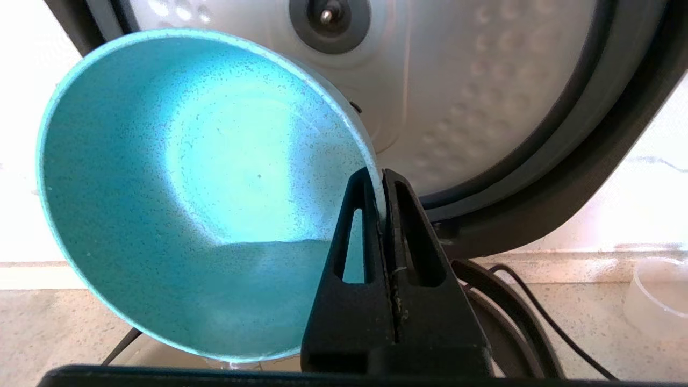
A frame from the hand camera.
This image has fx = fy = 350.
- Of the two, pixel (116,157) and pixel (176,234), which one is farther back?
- I think pixel (176,234).
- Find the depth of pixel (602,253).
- 0.447 meters.
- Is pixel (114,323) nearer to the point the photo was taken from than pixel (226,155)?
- No
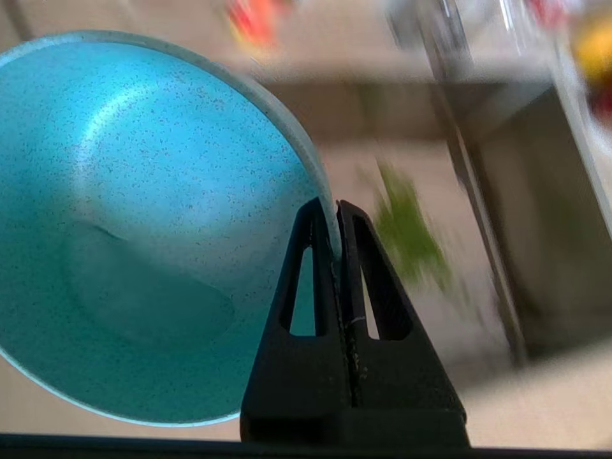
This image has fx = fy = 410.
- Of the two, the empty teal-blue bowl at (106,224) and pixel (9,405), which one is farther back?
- I think pixel (9,405).
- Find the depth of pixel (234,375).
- 0.147 meters.
